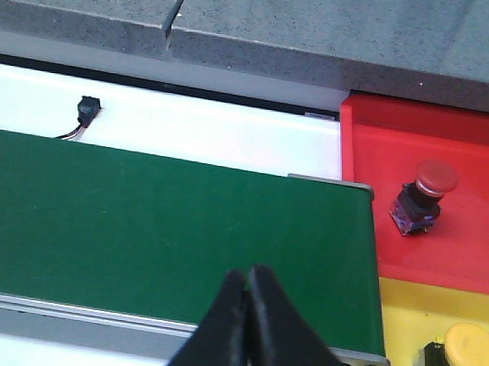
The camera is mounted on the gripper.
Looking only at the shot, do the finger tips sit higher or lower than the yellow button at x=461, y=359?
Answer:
Higher
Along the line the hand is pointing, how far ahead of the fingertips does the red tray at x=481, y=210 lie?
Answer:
326 mm
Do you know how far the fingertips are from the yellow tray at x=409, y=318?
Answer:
306 mm
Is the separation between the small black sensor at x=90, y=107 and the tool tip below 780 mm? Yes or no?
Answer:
Yes
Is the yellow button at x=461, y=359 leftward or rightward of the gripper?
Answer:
Right
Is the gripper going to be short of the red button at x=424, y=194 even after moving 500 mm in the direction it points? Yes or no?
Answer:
No
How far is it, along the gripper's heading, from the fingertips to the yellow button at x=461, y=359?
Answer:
129 mm
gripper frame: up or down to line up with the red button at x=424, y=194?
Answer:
Down
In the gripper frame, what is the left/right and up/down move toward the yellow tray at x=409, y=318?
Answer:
138 mm right, then 170 mm down
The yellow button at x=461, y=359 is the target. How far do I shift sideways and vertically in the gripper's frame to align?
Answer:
138 mm right, then 137 mm down
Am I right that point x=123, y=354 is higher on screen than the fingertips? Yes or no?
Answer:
No
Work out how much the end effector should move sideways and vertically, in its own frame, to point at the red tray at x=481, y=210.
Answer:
248 mm right, then 121 mm down
